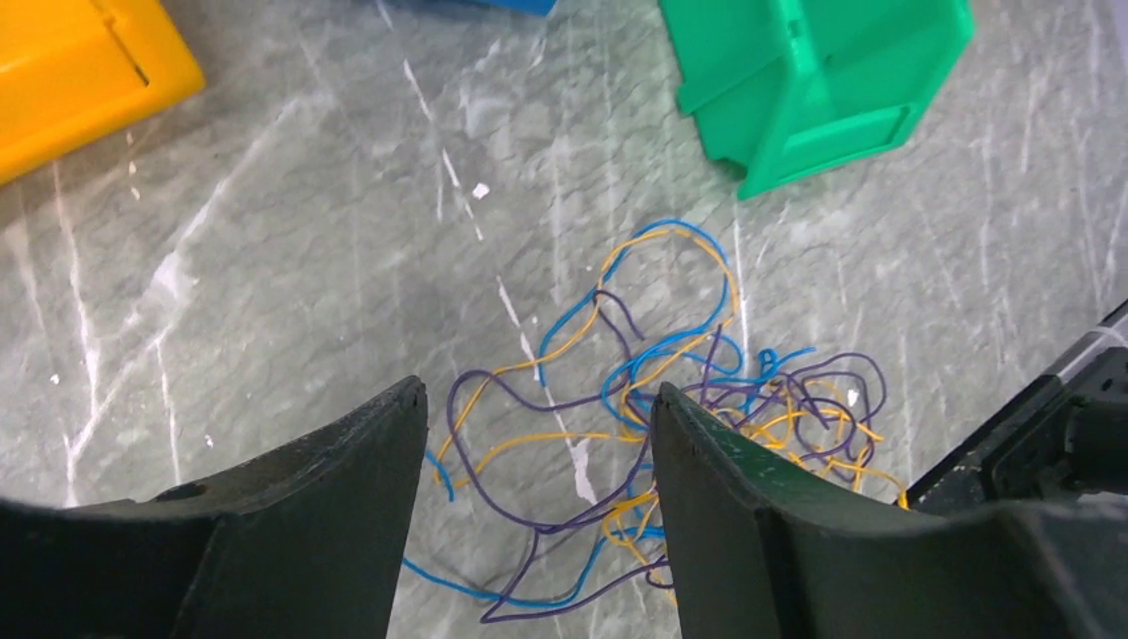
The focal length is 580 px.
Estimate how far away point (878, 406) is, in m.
0.344
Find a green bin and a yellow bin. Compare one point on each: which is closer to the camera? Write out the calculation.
Green bin: at (769, 59), depth ≈ 23.3 cm
Yellow bin: at (100, 67), depth ≈ 16.3 cm
Depths: 16.3 < 23.3
Closer to the camera: yellow bin
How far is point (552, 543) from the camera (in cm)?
25.6
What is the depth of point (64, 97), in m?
0.162
